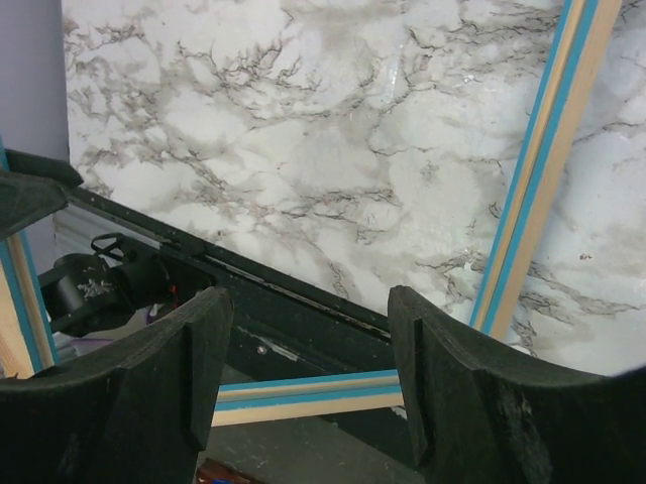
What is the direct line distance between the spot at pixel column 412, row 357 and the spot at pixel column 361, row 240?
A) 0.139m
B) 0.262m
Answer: B
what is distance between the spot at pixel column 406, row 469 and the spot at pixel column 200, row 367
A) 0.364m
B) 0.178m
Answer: A
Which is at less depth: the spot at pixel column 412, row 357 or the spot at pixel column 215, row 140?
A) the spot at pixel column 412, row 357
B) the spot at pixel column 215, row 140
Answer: A
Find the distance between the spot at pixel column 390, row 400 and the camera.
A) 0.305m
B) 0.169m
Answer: A
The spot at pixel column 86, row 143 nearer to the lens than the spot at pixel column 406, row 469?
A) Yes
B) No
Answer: B
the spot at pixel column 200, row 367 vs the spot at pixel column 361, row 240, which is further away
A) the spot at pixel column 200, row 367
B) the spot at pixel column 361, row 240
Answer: B
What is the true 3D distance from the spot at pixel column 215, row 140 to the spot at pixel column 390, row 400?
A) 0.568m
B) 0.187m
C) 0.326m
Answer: C
